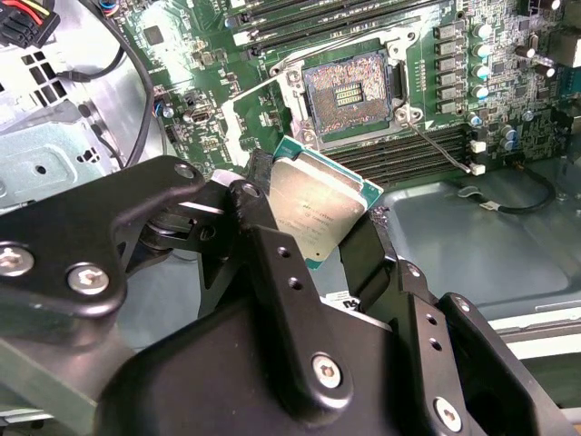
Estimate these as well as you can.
Input: What's the camera's distance to the point at [497, 49]? No need to be exact.
Output: From the viewpoint of this photo, the point at [497, 49] is 0.24 m away.
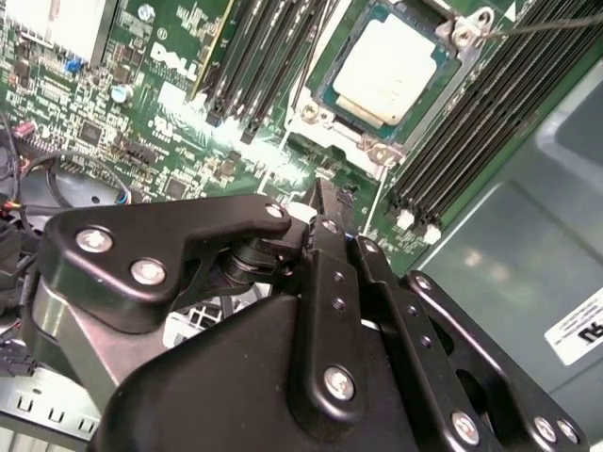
Input: What's the camera's distance to the point at [516, 159]? No need to be exact.
Output: From the viewpoint of this photo, the point at [516, 159] is 0.21 m away.
